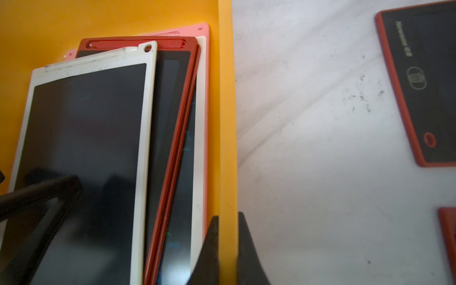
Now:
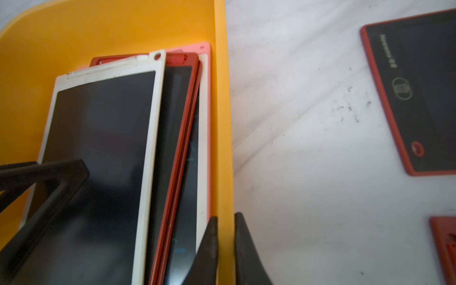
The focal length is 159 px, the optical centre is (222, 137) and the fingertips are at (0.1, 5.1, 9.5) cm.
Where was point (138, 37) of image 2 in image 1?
[130, 17]
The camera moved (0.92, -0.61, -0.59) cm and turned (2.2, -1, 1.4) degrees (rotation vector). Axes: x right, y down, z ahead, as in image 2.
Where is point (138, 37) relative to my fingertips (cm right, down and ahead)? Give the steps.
Match in image 1: (130, 17)
Lens distortion: small, but non-square pixels can throw off triangulation
Depth ≈ 17.9 cm
Right of the camera ≈ -9.5 cm
Down from the camera ≈ -10.4 cm
From the fingertips = (right, down, depth) − fingertips = (-9.5, -10.4, 17.9) − (0.1, 5.1, 9.5) = (-9.6, -15.5, 8.4) cm
Between the fingers? no
